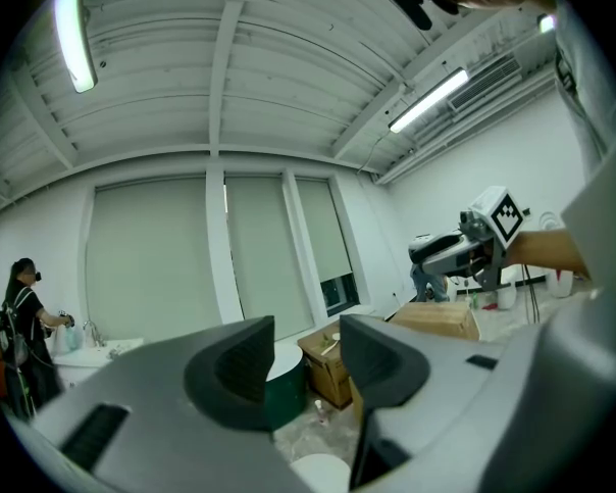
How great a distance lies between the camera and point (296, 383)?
0.91 m

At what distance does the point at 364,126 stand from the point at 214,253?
7.219 ft

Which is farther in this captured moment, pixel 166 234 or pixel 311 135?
pixel 311 135

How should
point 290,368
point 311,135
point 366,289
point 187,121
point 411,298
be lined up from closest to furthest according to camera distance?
point 290,368 → point 187,121 → point 311,135 → point 366,289 → point 411,298

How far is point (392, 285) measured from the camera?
7.565 ft

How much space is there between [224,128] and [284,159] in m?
0.84

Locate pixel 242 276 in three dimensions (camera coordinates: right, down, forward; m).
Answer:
(-0.691, 0.314, 1.539)

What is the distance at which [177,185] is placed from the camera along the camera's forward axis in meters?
1.38

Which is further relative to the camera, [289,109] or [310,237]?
[310,237]

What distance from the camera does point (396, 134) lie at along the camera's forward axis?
1.88 meters

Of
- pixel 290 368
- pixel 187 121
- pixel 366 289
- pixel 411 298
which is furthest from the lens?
pixel 411 298

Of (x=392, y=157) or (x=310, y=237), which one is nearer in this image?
(x=310, y=237)

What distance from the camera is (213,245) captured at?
4.468 ft

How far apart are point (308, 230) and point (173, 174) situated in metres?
1.81

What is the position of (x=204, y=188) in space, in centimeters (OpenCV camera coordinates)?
(-120.5, -66.9, 152.7)

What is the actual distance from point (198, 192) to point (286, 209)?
1081mm

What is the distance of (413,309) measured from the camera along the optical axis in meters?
0.98

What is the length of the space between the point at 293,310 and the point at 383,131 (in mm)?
2773

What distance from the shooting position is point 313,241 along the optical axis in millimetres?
2029

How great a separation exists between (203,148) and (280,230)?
129.5 cm

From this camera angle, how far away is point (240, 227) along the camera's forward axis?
5.376 feet

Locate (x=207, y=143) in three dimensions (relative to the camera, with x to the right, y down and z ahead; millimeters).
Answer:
(-1067, -1083, 1268)

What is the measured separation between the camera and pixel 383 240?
2.44m
